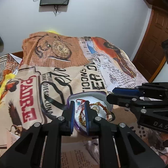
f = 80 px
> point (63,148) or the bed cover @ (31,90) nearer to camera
Between point (63,148) and the bed cover @ (31,90), the one closer to the camera is point (63,148).
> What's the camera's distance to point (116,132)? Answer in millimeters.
The camera sees point (116,132) at a depth of 63 millimeters.
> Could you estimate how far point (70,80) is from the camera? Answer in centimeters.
From where the picture was taken, point (70,80) is about 23.8 centimeters away.
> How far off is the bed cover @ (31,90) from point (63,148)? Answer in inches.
The 3D distance between point (63,148) and the bed cover @ (31,90) comes to 5.7 inches.
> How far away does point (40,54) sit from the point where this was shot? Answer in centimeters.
From where the picture was taken, point (40,54) is about 32.4 centimeters away.
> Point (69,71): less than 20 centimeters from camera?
No.
